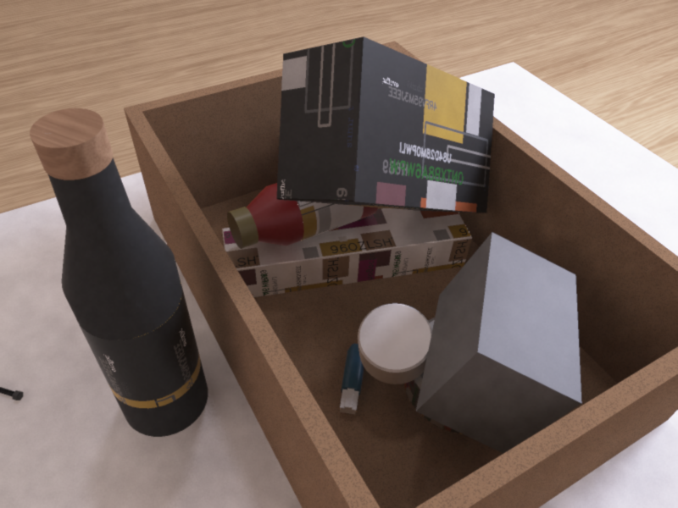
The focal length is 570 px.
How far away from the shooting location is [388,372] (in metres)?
0.372

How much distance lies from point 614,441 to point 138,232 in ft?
0.992

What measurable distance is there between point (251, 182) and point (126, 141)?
1.220 m

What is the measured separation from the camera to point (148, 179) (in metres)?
0.474

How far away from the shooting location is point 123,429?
1.304 ft

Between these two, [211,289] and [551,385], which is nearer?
[551,385]

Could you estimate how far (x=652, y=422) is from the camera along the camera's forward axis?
0.380 metres

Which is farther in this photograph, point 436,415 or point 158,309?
point 436,415

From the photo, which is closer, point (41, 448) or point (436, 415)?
point (436, 415)

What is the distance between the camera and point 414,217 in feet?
1.630

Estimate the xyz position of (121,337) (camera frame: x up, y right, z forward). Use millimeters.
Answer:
(-45, -117, 310)

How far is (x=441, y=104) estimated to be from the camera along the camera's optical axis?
396 mm

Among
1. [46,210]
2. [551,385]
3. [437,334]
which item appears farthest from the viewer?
[46,210]

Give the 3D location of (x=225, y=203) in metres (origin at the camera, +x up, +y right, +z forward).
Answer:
(0.049, -0.111, 0.557)

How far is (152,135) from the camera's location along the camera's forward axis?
43.4 centimetres

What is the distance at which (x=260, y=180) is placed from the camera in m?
0.566

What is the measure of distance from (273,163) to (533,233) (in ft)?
0.829

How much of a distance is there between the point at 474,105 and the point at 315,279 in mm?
186

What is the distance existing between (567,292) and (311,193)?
168 mm

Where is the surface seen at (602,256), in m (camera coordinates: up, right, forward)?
(-0.001, 0.185, 0.403)

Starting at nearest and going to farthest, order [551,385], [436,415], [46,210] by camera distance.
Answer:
1. [551,385]
2. [436,415]
3. [46,210]

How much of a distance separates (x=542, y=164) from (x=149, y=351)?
30.2cm

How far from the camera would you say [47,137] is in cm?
24.2
